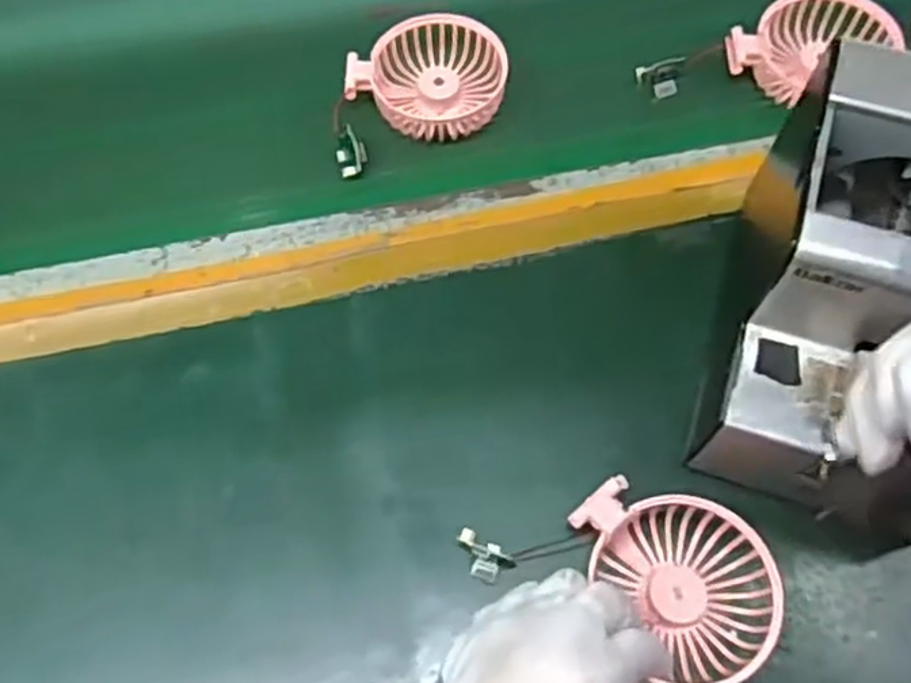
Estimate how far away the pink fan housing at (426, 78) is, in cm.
58.3
